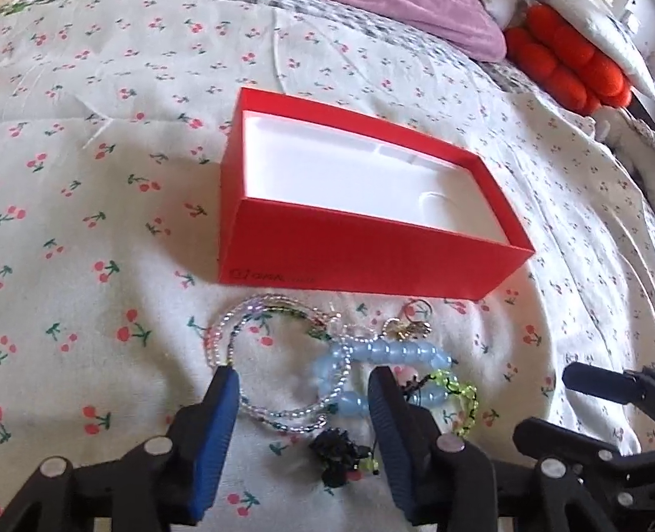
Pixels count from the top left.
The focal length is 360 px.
- Point x=73, y=250 is how far from the camera? (in centimetres) Round it.
- The camera is separated from point x=73, y=250 by 14 cm.
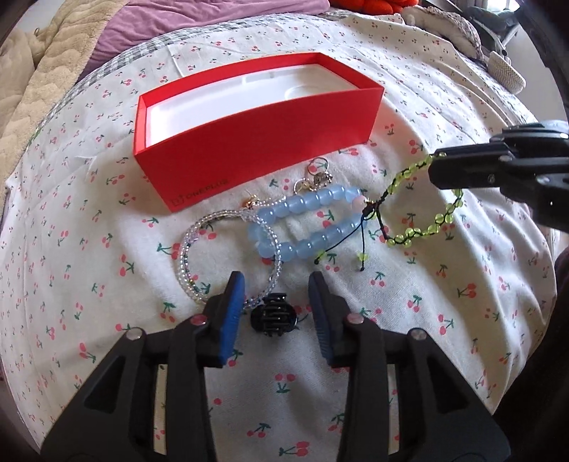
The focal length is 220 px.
- Point x=412, y=268 is how far from the camera? (in centimetres) Round it.
- The camera is separated from point x=412, y=268 by 12 cm.
